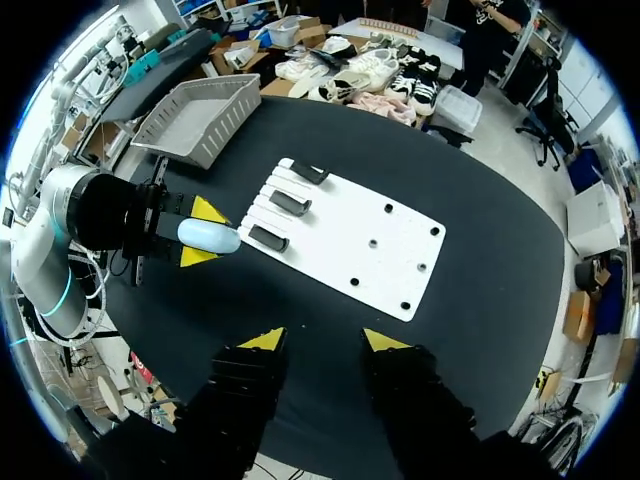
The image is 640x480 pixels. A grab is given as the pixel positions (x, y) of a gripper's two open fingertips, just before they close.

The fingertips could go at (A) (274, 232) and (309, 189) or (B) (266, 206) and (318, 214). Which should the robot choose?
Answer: B

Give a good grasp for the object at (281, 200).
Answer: [[286, 219], [298, 196]]

